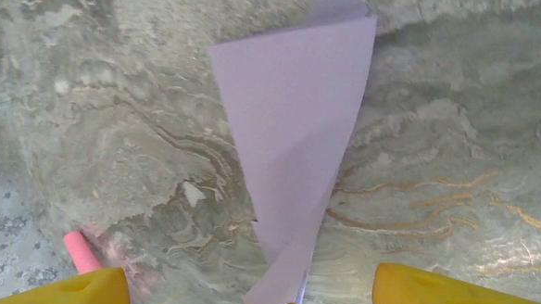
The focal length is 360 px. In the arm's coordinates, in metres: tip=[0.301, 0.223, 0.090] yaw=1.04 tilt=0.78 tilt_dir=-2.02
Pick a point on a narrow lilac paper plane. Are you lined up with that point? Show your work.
Narrow lilac paper plane: at (293, 83)
Spot straight below the gripper: (383, 169)
Error right in the picture ≈ -0.044 m
Error up in the picture ≈ 0.025 m
Picture right, in the arm's axes = (cos(yaw), sin(yaw)) = (cos(1.04), sin(1.04)) = (0.506, 0.862)
Picture up, in the arm's axes = (-sin(yaw), cos(yaw)) = (-0.862, 0.506)
Move = error right × picture right + error up × picture up = -0.044 × (0.506, 0.862) + 0.025 × (-0.862, 0.506) = (-0.044, -0.025) m
Goal = tip + move = (0.301, 0.223) + (-0.044, -0.025) = (0.257, 0.198) m
Distance to move = √((-0.044)² + (-0.025)²) = 0.051 m
Lined up (within 0.02 m)? 0.051 ≥ 0.02, so no
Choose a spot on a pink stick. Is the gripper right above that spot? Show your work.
Pink stick: at (84, 259)
Spot straight below the gripper: (383, 169)
Error right in the picture ≈ -0.325 m
Error up in the picture ≈ -0.251 m
Picture right, in the arm's axes = (cos(yaw), sin(yaw)) = (cos(1.04), sin(1.04)) = (0.506, 0.862)
Picture up, in the arm's axes = (-sin(yaw), cos(yaw)) = (-0.862, 0.506)
Move = error right × picture right + error up × picture up = -0.325 × (0.506, 0.862) + (-0.251) × (-0.862, 0.506) = (0.052, -0.407) m
Goal = tip + move = (0.301, 0.223) + (0.052, -0.407) = (0.353, -0.184) m
Distance to move = √(0.052² + (-0.407)²) = 0.410 m
Lined up (within 0.02 m)? 0.410 ≥ 0.02, so no
